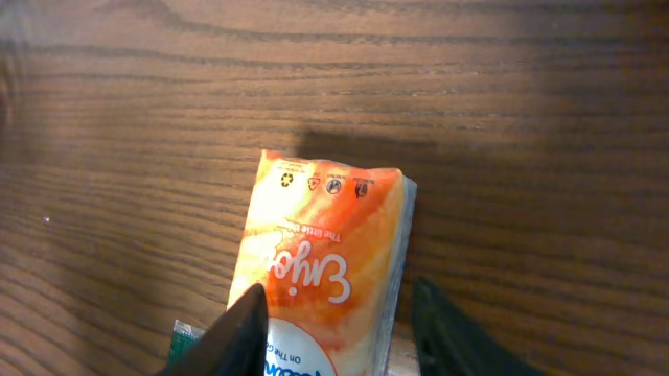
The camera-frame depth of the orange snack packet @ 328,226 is 0.096 meters.
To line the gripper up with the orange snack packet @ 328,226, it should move 0.001 meters to the left and 0.021 meters up.
